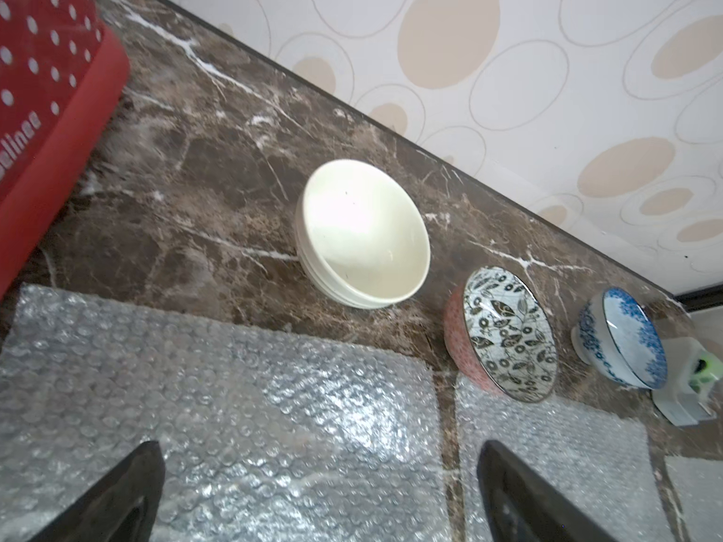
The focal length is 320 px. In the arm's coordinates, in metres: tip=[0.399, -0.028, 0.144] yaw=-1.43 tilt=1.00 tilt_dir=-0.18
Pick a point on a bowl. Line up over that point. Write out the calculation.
Bowl: pixel (362, 238)
Going straight down, the gripper lands at: (229, 451)
Offset right in the picture ≈ 0.098 m
Offset up in the picture ≈ 0.166 m
Picture right, in the arm's axes = (cos(yaw), sin(yaw)) = (cos(-1.43), sin(-1.43)) = (0.140, -0.990)
Picture up, in the arm's axes = (-sin(yaw), cos(yaw)) = (0.990, 0.140)
Move = offset right × picture right + offset up × picture up = 0.098 × (0.140, -0.990) + 0.166 × (0.990, 0.140) = (0.178, -0.074) m
Goal = tip + move = (0.399, -0.028) + (0.178, -0.074) = (0.577, -0.102) m
Distance to move = √(0.178² + (-0.074)²) = 0.193 m
Lined up before moving (within 0.02 m)? 0.193 ≥ 0.02, so no
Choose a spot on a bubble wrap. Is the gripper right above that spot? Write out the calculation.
Bubble wrap: pixel (583, 447)
Going straight down, the gripper lands at: (229, 451)
Offset right in the picture ≈ 0.388 m
Offset up in the picture ≈ 0.000 m
Picture right, in the arm's axes = (cos(yaw), sin(yaw)) = (cos(-1.43), sin(-1.43)) = (0.140, -0.990)
Picture up, in the arm's axes = (-sin(yaw), cos(yaw)) = (0.990, 0.140)
Move = offset right × picture right + offset up × picture up = 0.388 × (0.140, -0.990) + 0.000 × (0.990, 0.140) = (0.054, -0.384) m
Goal = tip + move = (0.399, -0.028) + (0.054, -0.384) = (0.453, -0.412) m
Distance to move = √(0.054² + (-0.384)²) = 0.388 m
Lined up (within 0.02 m)? 0.388 ≥ 0.02, so no
